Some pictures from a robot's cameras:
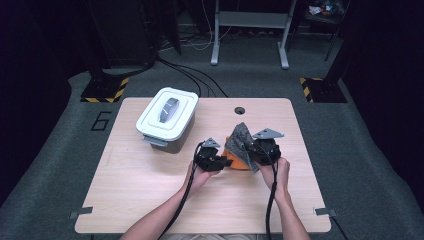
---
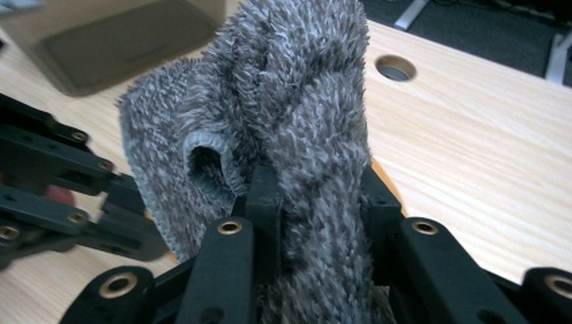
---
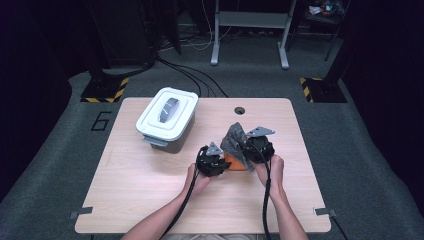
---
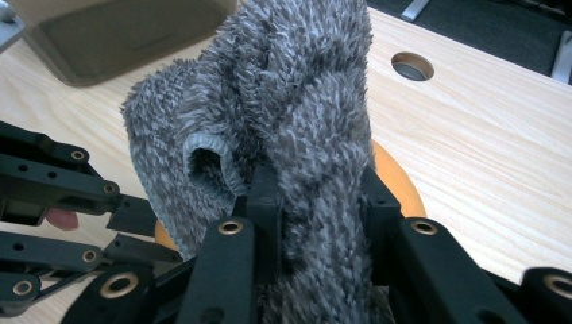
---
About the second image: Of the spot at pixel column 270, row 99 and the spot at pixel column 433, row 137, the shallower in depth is the spot at pixel column 270, row 99.
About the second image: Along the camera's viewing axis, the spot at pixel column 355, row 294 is 7.0 centimetres out.
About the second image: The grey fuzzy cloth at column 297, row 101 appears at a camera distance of 8.6 centimetres.
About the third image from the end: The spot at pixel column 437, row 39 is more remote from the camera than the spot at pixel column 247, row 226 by 149.4 centimetres.
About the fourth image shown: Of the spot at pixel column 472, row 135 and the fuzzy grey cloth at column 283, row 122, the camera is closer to the fuzzy grey cloth at column 283, row 122.
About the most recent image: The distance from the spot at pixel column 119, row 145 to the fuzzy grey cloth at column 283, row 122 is 21.2 centimetres.
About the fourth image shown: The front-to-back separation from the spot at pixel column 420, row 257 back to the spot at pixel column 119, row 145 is 18.5 centimetres.
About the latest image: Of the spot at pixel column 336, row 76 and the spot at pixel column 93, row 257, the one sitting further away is the spot at pixel column 93, row 257.
